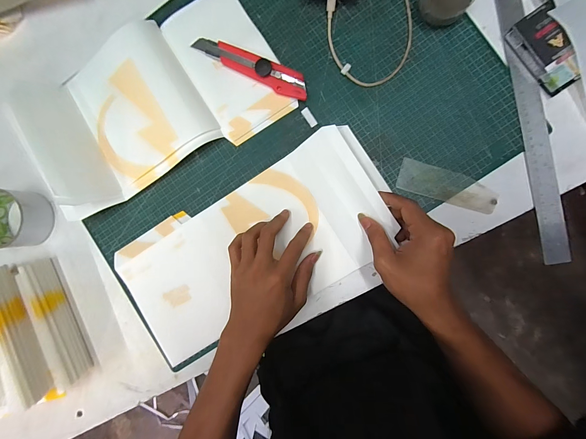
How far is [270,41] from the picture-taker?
375 millimetres

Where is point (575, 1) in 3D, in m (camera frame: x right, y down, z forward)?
(0.333, -0.257, 0.322)

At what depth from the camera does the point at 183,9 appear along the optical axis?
38.6cm

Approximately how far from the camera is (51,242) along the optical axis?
0.411 metres

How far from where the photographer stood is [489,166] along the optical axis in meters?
0.348

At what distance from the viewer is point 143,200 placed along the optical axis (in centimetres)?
39.3

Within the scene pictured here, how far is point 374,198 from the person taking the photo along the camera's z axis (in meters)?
0.324

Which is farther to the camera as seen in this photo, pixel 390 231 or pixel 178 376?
pixel 178 376

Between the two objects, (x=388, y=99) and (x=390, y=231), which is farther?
(x=388, y=99)

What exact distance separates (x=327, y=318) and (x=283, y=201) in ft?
0.721

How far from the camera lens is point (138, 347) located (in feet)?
1.296

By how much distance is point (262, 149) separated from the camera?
378mm

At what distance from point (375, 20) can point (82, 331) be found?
0.602 metres

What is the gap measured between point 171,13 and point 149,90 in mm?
127

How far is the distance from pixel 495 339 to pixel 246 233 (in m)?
1.115

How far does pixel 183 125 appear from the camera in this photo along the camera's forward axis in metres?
0.363

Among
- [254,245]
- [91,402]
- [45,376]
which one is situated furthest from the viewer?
[91,402]

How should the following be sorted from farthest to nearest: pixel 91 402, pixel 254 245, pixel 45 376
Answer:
pixel 91 402 > pixel 45 376 > pixel 254 245

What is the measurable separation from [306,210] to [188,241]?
16.8cm

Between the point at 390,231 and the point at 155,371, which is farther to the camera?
the point at 155,371

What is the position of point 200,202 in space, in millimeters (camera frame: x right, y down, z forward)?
(-132, -24, 387)

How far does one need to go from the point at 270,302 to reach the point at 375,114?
0.901 ft

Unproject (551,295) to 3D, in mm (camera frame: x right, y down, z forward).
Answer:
(897, 266, 948)
